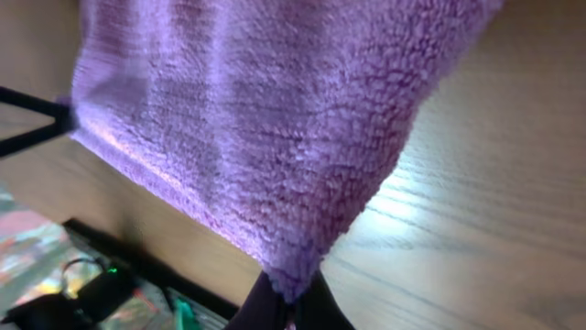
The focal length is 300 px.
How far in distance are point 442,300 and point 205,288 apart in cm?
30.4

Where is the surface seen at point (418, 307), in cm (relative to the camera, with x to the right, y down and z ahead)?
(9.6, 10.7, 21.9)

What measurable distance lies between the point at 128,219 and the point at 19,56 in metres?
0.237

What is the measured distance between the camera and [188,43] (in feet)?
0.590

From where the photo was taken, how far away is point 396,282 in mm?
218

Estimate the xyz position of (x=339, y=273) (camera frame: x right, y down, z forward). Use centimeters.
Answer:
(4.1, 9.1, 24.6)

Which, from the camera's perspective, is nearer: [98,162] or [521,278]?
[521,278]

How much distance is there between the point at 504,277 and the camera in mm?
173

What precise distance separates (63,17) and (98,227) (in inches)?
14.35

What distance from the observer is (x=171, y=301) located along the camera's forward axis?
428 millimetres

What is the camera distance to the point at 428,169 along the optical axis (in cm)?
16.5

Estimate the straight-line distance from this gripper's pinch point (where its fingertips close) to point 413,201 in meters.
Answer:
0.113

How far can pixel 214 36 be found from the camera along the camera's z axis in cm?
16.8

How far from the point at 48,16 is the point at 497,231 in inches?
16.00

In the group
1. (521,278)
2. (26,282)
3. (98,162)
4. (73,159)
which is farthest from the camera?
(26,282)

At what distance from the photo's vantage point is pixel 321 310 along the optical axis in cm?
6.3

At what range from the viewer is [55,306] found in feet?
1.314

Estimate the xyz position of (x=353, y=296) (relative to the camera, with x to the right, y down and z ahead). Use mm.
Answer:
(54, 112, 250)

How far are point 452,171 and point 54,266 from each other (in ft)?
4.429

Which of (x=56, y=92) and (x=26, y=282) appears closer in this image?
(x=56, y=92)

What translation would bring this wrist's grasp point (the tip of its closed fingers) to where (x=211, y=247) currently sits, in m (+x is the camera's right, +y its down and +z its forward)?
(-0.089, 0.059, 0.240)

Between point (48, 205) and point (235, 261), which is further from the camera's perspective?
point (48, 205)

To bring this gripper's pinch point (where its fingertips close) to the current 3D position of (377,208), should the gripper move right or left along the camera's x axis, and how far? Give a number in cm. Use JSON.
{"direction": "right", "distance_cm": 5.8}

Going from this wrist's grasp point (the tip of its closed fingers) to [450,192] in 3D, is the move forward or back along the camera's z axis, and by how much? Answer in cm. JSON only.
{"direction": "forward", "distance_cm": 7.0}

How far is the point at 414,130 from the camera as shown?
0.521ft

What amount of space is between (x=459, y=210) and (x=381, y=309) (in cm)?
12.0

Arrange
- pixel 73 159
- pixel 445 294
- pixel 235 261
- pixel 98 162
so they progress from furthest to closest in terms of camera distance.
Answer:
pixel 73 159 > pixel 98 162 > pixel 235 261 > pixel 445 294
